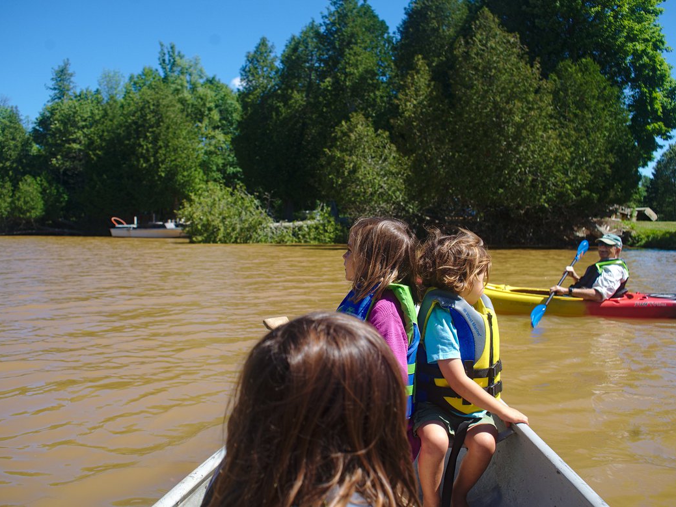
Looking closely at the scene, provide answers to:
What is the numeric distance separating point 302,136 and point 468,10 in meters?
11.1

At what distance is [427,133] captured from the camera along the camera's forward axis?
21.9 meters

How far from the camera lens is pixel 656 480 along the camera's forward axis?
3.36 meters

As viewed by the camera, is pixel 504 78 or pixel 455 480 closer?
pixel 455 480

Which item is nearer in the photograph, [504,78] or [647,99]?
[504,78]

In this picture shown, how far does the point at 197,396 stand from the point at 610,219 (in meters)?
23.2

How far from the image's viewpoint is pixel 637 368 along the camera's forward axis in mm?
5639

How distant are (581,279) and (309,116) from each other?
92.7ft

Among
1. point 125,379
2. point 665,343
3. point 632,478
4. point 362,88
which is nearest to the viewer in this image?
point 632,478

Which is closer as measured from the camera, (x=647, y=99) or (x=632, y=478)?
(x=632, y=478)

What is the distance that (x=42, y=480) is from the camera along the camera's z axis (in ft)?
10.8

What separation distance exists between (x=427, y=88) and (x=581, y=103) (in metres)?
5.18

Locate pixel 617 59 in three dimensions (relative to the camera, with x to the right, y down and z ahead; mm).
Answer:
(11178, -7750, 25333)

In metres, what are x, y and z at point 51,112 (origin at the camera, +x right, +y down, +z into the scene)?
(-19.77, -9.71, 43.05)

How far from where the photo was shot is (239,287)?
10.6 m

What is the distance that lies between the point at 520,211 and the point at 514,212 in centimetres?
41

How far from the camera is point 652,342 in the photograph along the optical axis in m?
6.71

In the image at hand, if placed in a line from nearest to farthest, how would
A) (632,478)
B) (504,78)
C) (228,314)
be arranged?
(632,478), (228,314), (504,78)

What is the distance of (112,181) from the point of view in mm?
39713

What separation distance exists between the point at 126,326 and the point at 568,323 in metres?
5.24

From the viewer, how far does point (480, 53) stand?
20.4m

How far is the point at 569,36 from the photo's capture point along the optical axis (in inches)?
1000

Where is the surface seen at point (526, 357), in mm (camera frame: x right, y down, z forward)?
(1787, 990, 6010)
